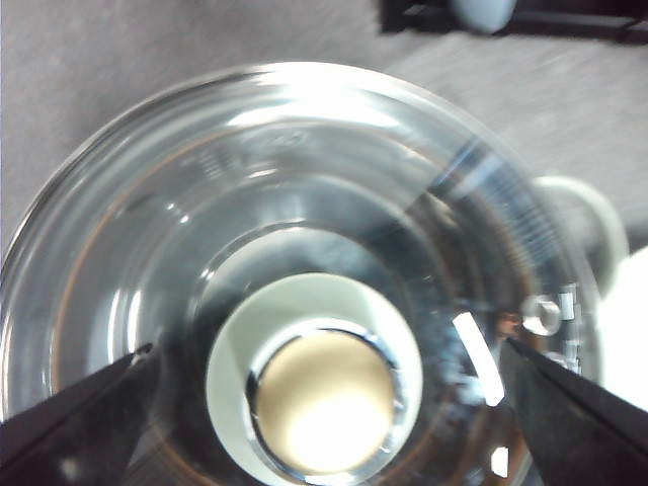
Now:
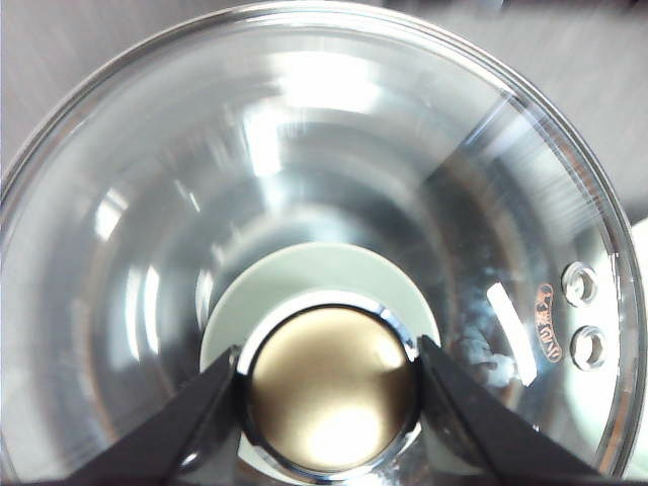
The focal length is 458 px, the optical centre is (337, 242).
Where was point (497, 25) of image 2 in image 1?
[496, 48]
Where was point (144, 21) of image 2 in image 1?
[135, 32]
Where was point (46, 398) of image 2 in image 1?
hidden
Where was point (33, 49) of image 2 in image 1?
[18, 57]
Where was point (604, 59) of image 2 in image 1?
[604, 84]
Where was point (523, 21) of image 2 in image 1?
[523, 45]
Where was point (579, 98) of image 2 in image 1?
[579, 123]
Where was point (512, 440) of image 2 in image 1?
on the gripper
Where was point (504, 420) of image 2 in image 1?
on the gripper
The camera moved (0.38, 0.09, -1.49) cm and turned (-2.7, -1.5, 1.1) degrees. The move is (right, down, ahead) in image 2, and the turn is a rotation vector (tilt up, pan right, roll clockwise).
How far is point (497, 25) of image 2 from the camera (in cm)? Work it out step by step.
In image 1: (496, 48)
Lens distortion: small
Without the rotation = (496, 48) rotated by (2.7, 1.5, -1.1) degrees = (509, 17)
Shift in x = 509 - 497 = 12 px
Pixels from centre = 509 - 337 = 172 px
Depth = (focal length * move right - pixels from centre * move ahead) / shift = (458 * 0.38 - 172 * (-1.49)) / 12 = (174.04 - (-256.28)) / 12 = 430.32 / 12 = 35.9 cm
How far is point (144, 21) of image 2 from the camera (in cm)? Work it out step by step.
In image 1: (135, 32)
Lens distortion: small
Without the rotation = (135, 32) rotated by (2.7, 1.5, -1.1) degrees = (141, 12)
Shift in y = 12 - 21 = -9 px, too small to triangulate
Depth by eye ≈ 32.9 cm
